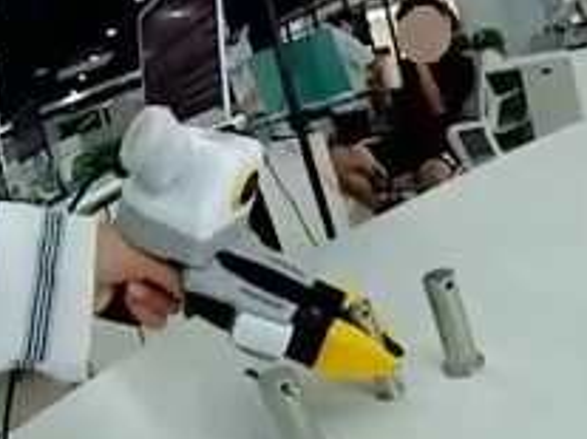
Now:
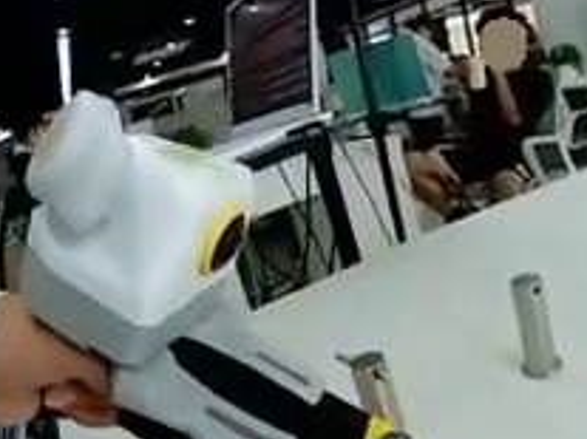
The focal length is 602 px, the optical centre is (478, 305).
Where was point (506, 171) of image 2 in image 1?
[432, 160]
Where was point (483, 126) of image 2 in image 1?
[408, 116]
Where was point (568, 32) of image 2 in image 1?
[490, 17]
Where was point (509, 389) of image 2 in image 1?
[431, 389]
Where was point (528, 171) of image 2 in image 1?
[455, 158]
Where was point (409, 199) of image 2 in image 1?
[337, 196]
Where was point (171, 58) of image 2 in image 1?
[95, 70]
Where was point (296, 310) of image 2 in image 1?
hidden
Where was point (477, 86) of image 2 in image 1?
[399, 77]
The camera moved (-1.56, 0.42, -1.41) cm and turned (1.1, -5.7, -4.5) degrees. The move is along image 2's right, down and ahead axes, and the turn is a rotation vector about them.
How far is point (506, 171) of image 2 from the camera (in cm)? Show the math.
In image 1: (432, 160)
Lens distortion: small
With the camera's turn undone = (432, 160) rotated by (-1.1, 5.7, 4.5) degrees = (503, 172)
Shift in x = 503 - 506 = -3 px, too small to triangulate
Depth by eye ~ 243.7 cm
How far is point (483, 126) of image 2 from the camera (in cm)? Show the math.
In image 1: (408, 116)
Lens distortion: too large to triangulate
Depth by eye ~ 252.4 cm
